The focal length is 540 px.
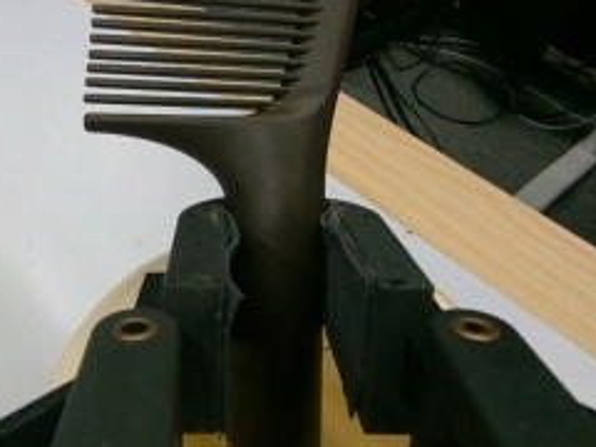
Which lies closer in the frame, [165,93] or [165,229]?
[165,93]

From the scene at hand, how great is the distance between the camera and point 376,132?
14.40 inches

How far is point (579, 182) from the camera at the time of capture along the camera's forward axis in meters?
1.424

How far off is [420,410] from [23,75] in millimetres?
328

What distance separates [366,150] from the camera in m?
0.348

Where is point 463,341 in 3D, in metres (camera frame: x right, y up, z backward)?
(0.020, -0.014, -0.069)

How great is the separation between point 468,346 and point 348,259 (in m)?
0.020

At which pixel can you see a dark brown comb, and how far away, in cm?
(269,125), 8.4 cm

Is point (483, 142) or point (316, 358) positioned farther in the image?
point (483, 142)

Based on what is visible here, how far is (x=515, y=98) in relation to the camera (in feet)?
5.349

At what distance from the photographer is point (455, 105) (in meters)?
1.583

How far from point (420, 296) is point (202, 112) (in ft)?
0.151

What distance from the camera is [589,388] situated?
23.6 cm

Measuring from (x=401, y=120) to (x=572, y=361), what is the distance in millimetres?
1298

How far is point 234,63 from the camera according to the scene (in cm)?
8.6

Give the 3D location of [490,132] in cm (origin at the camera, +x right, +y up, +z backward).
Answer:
(51.2, 24.5, -152.2)

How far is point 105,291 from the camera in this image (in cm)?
22.4

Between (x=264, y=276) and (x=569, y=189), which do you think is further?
(x=569, y=189)
